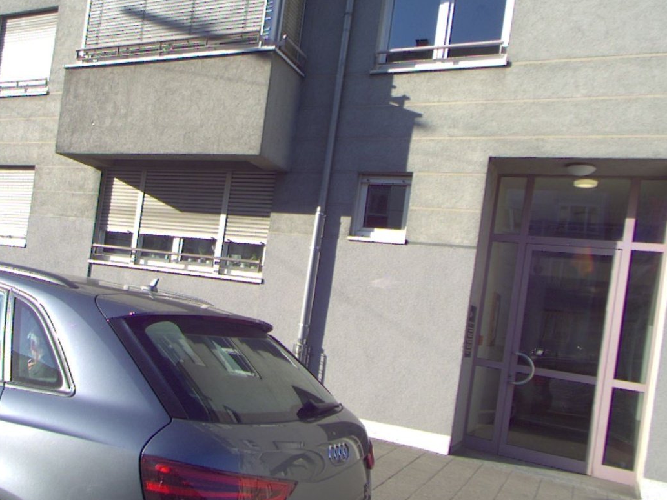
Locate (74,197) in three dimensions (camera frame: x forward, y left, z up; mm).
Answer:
(10089, 4257, 869)

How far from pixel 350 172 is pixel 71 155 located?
4.27 m

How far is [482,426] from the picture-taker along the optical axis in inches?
391

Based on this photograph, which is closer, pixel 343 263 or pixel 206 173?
pixel 343 263

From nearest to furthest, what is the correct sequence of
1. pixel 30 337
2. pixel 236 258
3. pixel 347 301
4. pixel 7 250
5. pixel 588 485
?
pixel 30 337 < pixel 588 485 < pixel 347 301 < pixel 236 258 < pixel 7 250

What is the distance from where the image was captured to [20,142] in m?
10.7

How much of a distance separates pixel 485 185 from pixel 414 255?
42.7 inches

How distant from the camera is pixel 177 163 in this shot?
939 centimetres

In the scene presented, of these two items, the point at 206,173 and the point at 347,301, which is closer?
the point at 347,301

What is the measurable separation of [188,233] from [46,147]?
130 inches

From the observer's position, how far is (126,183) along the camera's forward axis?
9.82m

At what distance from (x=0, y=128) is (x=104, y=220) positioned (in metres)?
3.08

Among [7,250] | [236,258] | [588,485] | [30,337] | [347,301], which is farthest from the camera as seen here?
[7,250]

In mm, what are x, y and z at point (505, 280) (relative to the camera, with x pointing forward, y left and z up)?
(10500, -2629, -479)

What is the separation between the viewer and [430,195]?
313 inches

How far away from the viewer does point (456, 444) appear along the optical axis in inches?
305

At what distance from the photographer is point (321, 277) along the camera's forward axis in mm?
8320

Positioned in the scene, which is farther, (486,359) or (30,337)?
(486,359)

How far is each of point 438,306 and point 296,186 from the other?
2420mm

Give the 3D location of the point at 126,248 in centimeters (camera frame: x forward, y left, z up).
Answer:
(952, 320, 4)

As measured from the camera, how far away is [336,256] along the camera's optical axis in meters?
8.29

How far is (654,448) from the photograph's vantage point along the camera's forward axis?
22.2 feet

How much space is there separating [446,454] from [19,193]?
27.0ft
